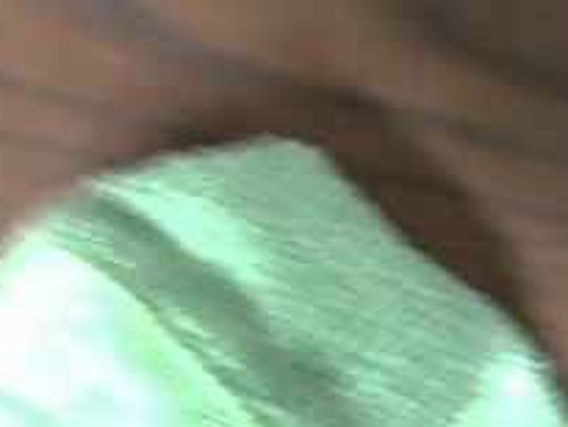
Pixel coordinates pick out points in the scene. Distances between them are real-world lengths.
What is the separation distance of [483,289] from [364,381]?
0.045 m

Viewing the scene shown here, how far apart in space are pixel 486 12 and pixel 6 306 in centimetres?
12.2

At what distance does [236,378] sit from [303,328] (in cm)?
1.7

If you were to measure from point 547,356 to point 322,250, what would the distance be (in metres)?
0.056

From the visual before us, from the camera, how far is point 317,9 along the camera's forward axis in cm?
21.2

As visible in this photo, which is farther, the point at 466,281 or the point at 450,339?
the point at 466,281

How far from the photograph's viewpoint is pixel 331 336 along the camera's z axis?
0.173 meters

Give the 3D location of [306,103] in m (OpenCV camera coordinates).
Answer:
(0.004, -0.025, 0.210)

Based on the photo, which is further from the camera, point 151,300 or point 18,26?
point 18,26

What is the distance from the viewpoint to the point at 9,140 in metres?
0.215

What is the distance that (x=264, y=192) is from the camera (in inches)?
7.09

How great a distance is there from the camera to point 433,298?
183mm

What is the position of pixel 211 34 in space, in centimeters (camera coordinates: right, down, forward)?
(-1.7, -4.2, 21.3)

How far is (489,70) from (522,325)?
55 millimetres

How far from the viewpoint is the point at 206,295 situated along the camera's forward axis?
16.9cm

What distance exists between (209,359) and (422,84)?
83mm

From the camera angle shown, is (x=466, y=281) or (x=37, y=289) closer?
(x=37, y=289)

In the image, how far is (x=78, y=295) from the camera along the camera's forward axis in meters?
0.167

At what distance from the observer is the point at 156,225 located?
0.563 ft

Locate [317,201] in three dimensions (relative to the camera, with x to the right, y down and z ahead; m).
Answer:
(0.006, -0.003, 0.184)

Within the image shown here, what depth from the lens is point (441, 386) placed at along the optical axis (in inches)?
6.99
